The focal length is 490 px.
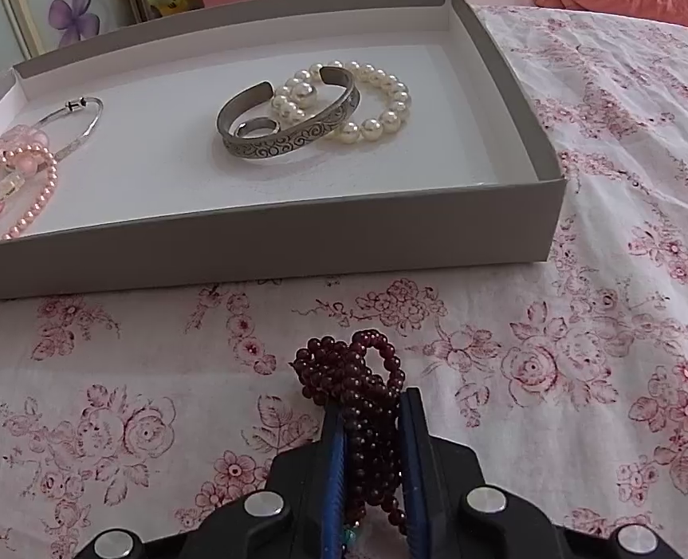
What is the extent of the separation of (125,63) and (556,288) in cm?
30.3

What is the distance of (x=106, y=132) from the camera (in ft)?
0.807

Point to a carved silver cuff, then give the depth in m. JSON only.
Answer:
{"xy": [286, 135], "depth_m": 0.193}

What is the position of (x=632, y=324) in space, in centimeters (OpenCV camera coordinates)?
(9.0, 1.4, 13.4)

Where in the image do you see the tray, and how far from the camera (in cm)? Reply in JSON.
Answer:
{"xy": [216, 254], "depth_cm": 14.9}

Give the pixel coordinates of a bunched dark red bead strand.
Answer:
(351,370)

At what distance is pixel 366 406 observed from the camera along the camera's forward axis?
11.1cm

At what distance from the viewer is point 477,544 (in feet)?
0.214

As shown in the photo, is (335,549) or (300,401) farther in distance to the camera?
(300,401)

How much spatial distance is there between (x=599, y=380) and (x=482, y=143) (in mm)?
115

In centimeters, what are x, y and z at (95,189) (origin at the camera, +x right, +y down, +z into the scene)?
(-12.0, -4.3, 21.2)

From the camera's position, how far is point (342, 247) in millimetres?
147

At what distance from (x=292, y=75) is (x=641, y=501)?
23.6cm

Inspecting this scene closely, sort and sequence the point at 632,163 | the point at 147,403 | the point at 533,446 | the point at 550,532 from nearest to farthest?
the point at 550,532
the point at 533,446
the point at 147,403
the point at 632,163

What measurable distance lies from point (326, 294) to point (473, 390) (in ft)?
0.182

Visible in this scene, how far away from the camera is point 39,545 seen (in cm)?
10.8

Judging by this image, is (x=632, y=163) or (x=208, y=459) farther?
(x=632, y=163)

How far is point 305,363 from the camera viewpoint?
0.432ft

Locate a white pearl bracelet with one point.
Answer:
(375,99)

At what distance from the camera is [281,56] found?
0.902ft

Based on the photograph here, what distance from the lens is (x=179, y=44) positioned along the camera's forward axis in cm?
28.7
